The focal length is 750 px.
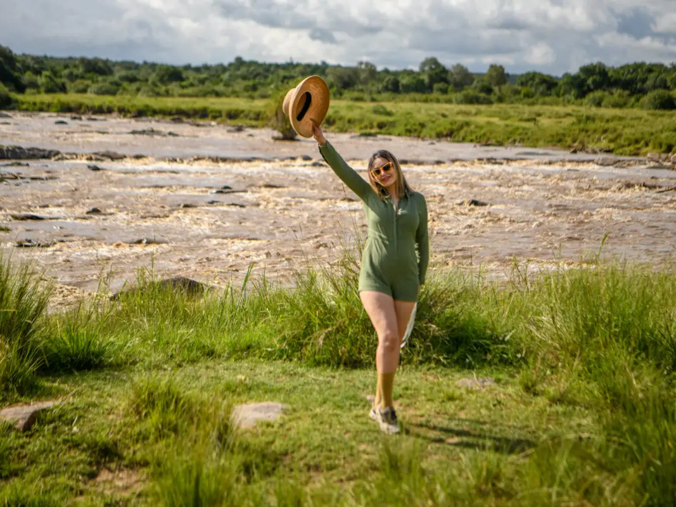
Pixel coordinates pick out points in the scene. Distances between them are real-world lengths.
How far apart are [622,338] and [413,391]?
1743 millimetres

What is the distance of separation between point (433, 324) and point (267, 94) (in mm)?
69292

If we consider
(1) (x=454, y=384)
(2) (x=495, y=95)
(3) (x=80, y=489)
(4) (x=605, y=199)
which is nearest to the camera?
(3) (x=80, y=489)

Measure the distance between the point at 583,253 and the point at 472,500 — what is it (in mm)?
10943

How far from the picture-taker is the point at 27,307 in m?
6.34

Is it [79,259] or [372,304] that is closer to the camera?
[372,304]

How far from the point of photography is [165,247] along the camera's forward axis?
1467cm

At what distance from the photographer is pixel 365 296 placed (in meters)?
4.59

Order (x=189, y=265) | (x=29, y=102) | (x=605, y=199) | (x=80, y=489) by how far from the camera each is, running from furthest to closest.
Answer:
(x=29, y=102)
(x=605, y=199)
(x=189, y=265)
(x=80, y=489)

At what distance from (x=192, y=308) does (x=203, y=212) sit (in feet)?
34.3

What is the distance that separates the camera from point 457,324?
6.70 meters

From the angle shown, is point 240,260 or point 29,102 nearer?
point 240,260

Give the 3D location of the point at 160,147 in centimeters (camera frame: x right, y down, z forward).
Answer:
(-785, -470, 3328)

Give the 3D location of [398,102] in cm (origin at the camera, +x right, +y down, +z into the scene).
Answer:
(550, -1375, 6836)

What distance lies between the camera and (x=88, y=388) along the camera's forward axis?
223 inches

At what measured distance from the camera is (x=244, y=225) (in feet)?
56.0

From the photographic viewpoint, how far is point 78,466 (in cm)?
443

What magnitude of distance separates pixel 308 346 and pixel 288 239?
933 cm

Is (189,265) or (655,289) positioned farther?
(189,265)

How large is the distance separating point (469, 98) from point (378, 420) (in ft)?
222

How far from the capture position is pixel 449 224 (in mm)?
17572

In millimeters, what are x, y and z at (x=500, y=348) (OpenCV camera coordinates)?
(1408, 825, 6456)

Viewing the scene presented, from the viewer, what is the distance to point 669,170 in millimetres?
28052
